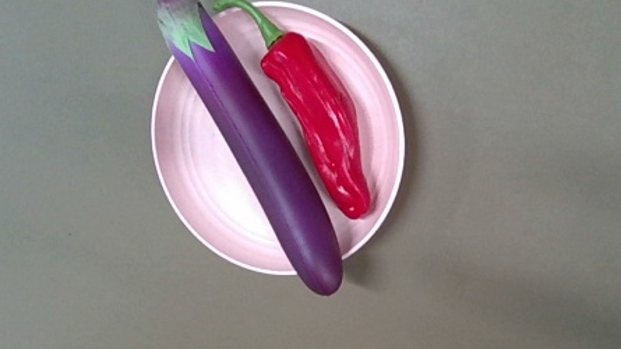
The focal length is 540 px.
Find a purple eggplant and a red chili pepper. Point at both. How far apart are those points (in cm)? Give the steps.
Purple eggplant: at (260, 144), depth ~ 36.5 cm
Red chili pepper: at (316, 94), depth ~ 36.3 cm
Offset across the image ~ 5.1 cm
Depth offset = 36.5 - 36.3 = 0.2 cm
Total distance = sqrt(offset across the image**2 + depth offset**2) = sqrt(5.1**2 + 0.2**2) = 5.1 cm
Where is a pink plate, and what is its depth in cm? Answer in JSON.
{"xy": [210, 193], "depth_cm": 43.5}
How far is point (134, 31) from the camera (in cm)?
42.9
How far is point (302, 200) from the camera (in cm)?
37.0
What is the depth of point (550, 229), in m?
0.386
